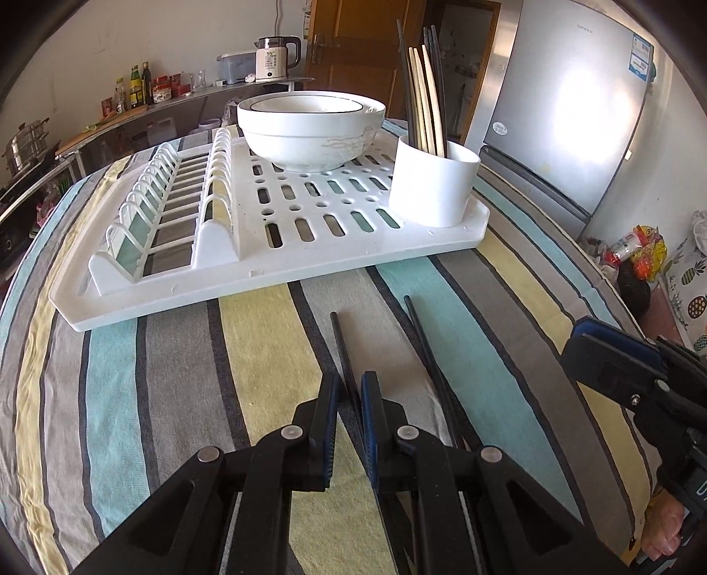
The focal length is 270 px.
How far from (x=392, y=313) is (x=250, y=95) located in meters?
1.559

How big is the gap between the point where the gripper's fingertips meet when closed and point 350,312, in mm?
43

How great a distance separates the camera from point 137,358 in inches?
4.74

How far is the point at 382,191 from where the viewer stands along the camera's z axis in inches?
9.50

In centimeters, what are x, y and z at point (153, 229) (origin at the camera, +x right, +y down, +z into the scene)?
(-16.6, -6.8, 17.9)

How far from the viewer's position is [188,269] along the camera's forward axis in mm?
150

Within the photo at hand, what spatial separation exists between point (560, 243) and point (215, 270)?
0.377m

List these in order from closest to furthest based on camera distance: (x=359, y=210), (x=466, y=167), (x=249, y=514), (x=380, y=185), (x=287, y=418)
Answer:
1. (x=249, y=514)
2. (x=287, y=418)
3. (x=466, y=167)
4. (x=359, y=210)
5. (x=380, y=185)

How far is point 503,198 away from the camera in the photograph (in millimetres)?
305

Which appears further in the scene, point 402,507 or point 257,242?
point 257,242

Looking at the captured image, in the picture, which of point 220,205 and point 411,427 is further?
point 220,205

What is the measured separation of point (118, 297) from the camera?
12.7 centimetres

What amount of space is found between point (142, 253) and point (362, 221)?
175mm

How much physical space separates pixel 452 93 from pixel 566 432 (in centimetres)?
398.7

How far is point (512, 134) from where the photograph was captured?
0.677 meters

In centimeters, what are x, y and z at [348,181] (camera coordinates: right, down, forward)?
(-0.2, -12.7, 25.0)

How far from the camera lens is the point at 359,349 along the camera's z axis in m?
0.144

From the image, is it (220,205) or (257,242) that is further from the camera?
(257,242)

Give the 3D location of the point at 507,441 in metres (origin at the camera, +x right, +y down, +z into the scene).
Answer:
(0.086, 0.071, 0.117)

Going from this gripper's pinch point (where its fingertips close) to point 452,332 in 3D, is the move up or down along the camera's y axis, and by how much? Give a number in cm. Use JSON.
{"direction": "up", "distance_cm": 2.1}

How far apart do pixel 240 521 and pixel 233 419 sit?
0.075 meters

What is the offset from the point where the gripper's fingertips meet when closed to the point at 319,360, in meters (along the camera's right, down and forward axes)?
(-0.015, -0.009, 0.007)

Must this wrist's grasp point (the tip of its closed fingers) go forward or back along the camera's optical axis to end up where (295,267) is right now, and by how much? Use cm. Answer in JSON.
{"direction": "forward", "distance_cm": 2.7}

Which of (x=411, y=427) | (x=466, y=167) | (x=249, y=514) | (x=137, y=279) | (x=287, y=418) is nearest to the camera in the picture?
(x=249, y=514)

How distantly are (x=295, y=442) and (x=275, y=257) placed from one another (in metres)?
0.123

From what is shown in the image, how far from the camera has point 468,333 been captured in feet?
0.520

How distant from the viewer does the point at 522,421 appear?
12.5 centimetres
